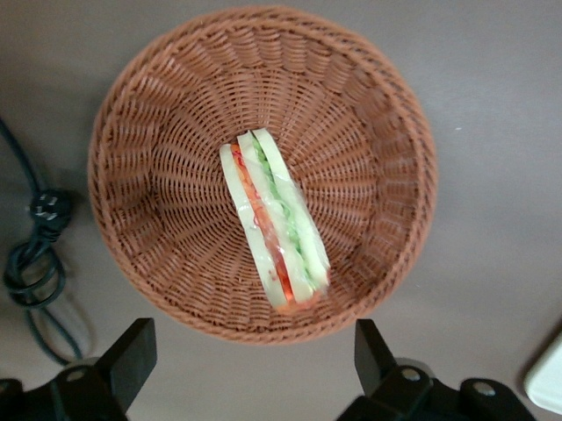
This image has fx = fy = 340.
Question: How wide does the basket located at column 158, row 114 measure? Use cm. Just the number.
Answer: 28.7

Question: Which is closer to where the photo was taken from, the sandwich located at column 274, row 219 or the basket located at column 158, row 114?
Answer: sandwich

